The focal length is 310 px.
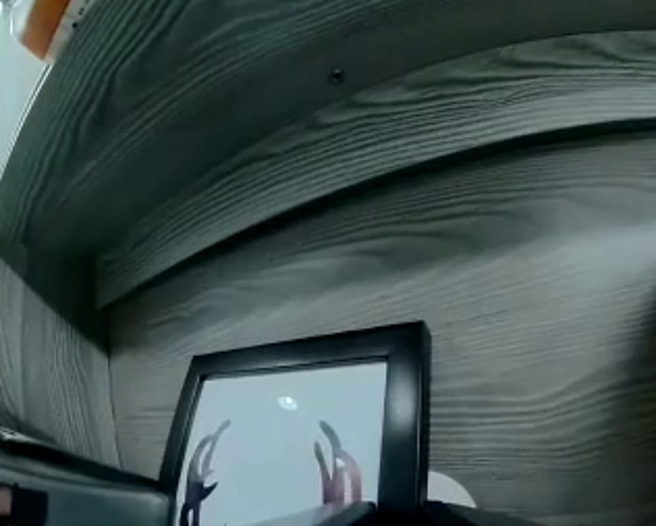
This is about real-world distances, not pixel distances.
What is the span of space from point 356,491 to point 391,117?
171mm

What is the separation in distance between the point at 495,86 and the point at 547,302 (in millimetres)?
102

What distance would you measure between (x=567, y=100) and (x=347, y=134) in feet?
0.345

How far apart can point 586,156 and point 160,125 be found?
0.707 ft

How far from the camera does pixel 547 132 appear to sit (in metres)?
0.118

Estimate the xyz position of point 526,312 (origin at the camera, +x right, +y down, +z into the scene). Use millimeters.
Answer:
(81, 17, 111)

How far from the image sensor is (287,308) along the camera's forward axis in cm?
17.7

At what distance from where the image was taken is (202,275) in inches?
8.93

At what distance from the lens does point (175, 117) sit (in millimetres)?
173

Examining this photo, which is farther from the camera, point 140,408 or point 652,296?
point 140,408

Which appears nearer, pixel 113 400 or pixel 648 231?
pixel 648 231

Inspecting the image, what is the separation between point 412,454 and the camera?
3.81 inches

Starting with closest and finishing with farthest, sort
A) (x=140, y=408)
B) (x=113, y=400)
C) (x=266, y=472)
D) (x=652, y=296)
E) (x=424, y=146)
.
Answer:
(x=652, y=296) < (x=266, y=472) < (x=424, y=146) < (x=140, y=408) < (x=113, y=400)

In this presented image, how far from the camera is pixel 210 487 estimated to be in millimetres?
131

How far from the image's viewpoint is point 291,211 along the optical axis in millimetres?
182

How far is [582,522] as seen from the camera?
69 mm

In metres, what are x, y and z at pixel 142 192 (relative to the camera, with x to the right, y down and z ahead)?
(-0.135, -0.056, 0.230)

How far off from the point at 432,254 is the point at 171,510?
190 mm

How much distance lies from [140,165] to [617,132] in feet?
0.864

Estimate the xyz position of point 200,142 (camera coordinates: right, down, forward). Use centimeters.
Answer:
(-7.7, -7.4, 19.5)

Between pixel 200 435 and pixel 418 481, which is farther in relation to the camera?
pixel 200 435

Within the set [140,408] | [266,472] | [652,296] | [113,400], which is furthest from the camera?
[113,400]

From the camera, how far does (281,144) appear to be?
189mm
